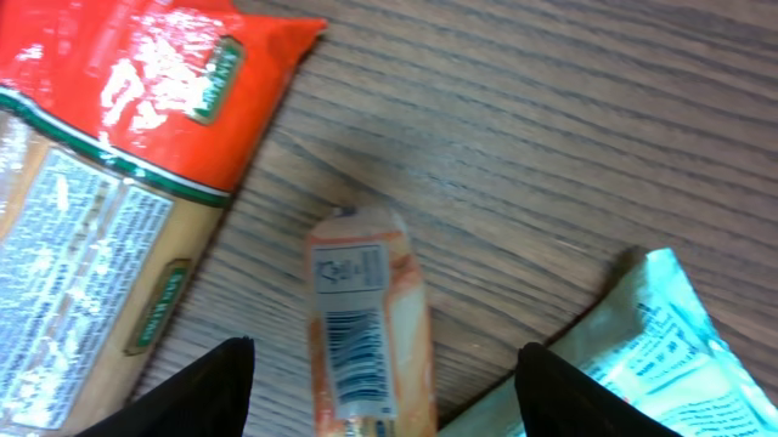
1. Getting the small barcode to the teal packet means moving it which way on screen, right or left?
right
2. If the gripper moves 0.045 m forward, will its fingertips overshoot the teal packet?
yes
